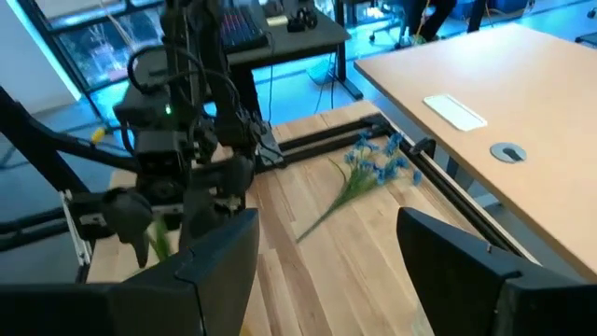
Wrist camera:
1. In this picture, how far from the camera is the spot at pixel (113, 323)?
1.4 inches
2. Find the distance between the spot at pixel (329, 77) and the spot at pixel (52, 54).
95.4 inches
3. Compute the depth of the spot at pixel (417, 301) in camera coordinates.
18.8 inches
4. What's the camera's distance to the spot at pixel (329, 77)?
115.9 inches
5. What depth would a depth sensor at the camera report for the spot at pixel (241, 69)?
37.3 inches
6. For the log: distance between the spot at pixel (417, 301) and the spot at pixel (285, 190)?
13.7 inches
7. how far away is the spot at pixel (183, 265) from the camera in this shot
2.6 inches
